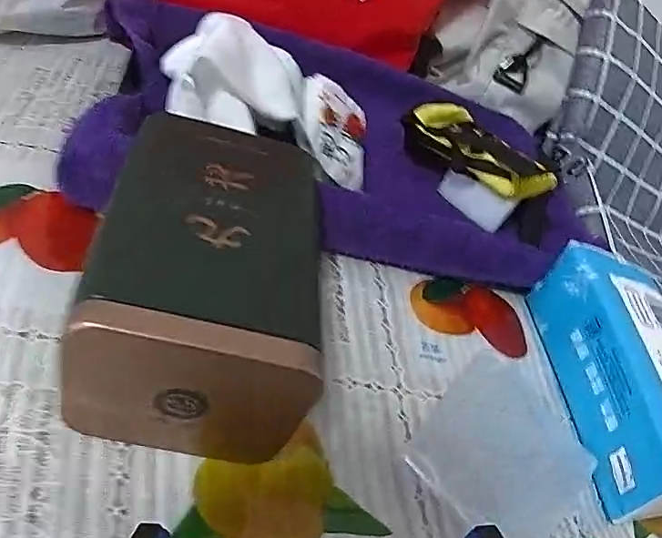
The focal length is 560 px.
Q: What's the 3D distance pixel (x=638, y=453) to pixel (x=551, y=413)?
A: approximately 6 centimetres
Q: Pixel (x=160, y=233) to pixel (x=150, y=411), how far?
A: approximately 6 centimetres
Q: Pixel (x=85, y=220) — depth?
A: approximately 25 centimetres
